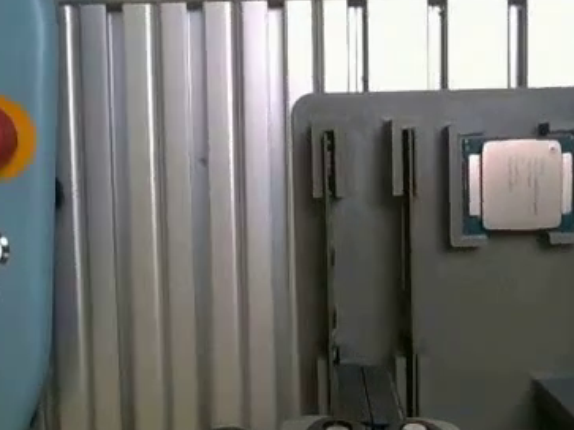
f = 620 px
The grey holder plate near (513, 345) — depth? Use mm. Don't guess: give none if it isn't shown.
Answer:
Approximately 306 millimetres.
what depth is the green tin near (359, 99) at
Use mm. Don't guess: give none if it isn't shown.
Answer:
none
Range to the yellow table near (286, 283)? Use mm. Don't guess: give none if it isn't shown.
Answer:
none
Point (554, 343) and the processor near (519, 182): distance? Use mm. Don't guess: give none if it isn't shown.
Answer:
Approximately 85 millimetres.
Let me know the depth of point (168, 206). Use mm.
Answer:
Approximately 316 millimetres.
